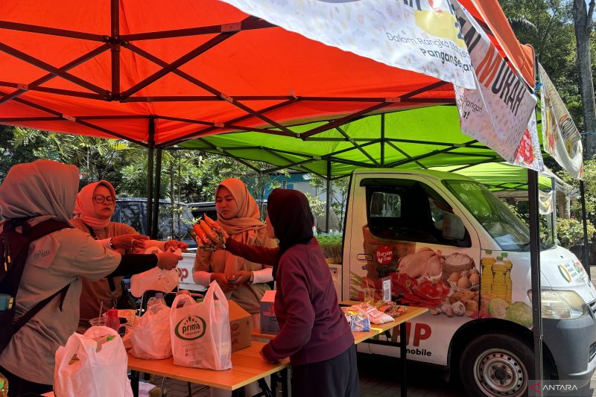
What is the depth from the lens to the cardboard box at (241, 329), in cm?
297.3
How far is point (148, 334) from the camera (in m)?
2.79
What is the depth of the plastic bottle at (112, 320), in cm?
291.0
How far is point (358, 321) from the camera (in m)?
3.48
